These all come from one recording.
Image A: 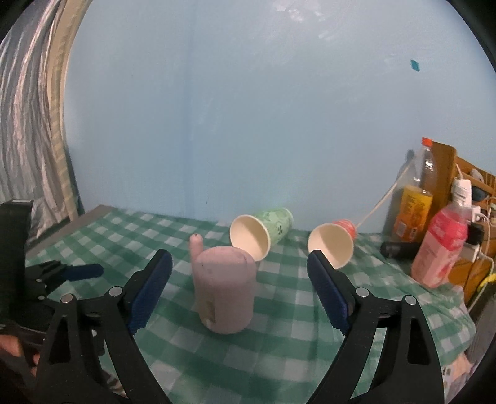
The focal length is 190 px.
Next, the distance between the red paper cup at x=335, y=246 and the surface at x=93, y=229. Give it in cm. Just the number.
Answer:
57
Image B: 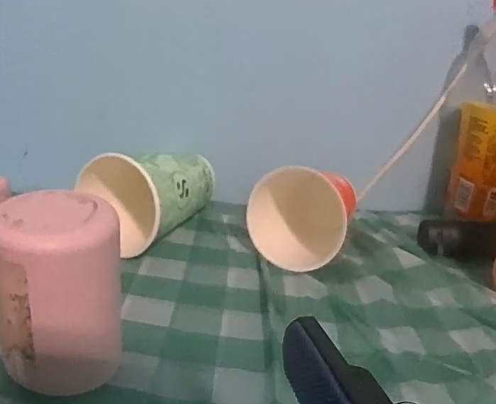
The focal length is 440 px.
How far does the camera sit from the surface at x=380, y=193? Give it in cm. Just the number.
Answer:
50
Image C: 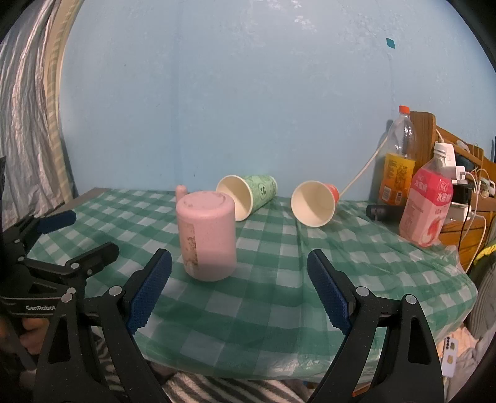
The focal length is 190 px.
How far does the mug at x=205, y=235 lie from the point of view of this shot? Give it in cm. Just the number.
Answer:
19
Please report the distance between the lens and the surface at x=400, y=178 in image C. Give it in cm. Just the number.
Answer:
32
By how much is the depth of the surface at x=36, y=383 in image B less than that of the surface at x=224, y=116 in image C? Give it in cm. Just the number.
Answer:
21
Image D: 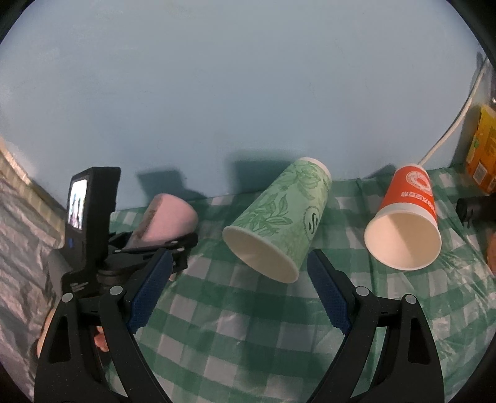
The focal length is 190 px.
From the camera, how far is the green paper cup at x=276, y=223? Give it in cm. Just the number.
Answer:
15
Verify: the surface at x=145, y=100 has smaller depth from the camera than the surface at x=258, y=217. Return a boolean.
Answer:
False
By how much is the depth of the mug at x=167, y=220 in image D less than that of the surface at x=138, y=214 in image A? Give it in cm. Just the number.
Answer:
28
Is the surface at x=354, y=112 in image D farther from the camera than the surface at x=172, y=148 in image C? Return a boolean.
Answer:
False
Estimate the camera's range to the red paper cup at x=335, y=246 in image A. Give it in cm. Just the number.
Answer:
34
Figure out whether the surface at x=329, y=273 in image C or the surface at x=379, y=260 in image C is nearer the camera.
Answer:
surface at x=329, y=273 in image C
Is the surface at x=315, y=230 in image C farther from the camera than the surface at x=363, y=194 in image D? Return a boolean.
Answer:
True
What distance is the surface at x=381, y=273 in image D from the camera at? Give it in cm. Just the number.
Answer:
15
